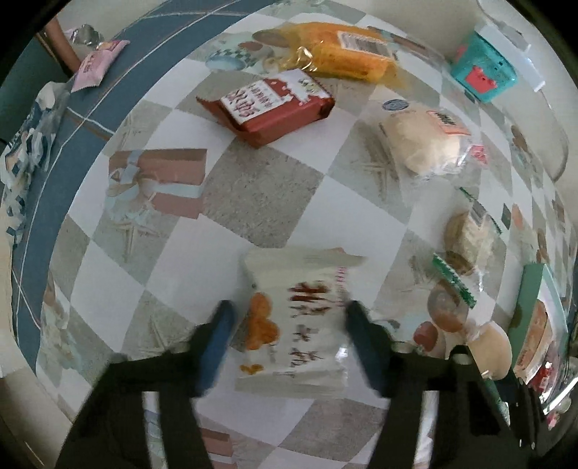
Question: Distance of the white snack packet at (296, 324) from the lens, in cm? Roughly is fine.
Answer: It's 11 centimeters away.

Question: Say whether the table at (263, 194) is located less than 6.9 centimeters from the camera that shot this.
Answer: No.

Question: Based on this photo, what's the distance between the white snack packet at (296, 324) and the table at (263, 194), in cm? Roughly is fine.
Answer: 8 centimeters or so.

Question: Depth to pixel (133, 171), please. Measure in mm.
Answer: Somewhere near 130 millimeters.

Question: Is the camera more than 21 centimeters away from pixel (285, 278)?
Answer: No.

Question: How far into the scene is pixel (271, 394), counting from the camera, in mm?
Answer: 111 millimeters.

